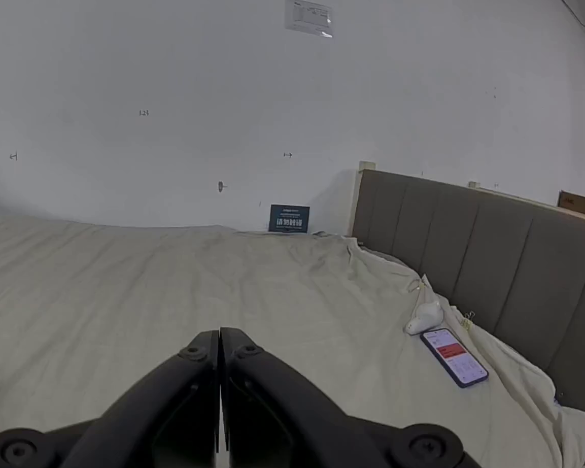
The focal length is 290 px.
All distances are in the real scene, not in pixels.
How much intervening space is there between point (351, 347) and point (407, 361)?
10.9cm

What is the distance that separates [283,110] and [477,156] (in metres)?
1.211

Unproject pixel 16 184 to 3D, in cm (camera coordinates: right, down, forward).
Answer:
(-120.2, -19.8, 85.2)

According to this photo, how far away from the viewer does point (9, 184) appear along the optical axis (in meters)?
0.839

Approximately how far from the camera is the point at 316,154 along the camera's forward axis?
121.4 centimetres

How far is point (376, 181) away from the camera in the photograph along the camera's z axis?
3.535 ft

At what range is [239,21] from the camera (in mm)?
958

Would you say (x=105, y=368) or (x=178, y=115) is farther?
(x=178, y=115)

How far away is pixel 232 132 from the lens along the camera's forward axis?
3.571 feet

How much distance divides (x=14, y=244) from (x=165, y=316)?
1.970 feet

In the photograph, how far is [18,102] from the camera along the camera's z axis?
754mm

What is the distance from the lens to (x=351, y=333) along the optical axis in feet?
1.809

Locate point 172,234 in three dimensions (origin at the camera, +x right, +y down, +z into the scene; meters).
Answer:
(-0.427, 0.007, 0.973)

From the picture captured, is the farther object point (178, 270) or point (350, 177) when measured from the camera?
point (350, 177)

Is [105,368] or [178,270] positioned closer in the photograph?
[105,368]

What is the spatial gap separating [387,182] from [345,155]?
0.319m

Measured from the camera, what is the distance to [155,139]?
1.003 m

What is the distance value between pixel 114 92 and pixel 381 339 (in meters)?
1.216

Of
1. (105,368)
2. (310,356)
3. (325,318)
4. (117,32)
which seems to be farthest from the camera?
(117,32)

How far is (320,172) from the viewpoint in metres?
1.240

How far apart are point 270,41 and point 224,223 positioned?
800 mm

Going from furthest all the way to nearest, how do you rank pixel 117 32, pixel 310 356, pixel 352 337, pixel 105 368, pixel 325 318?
pixel 117 32 → pixel 325 318 → pixel 352 337 → pixel 310 356 → pixel 105 368

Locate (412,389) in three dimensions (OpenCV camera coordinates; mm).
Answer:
(207, 251, 415)
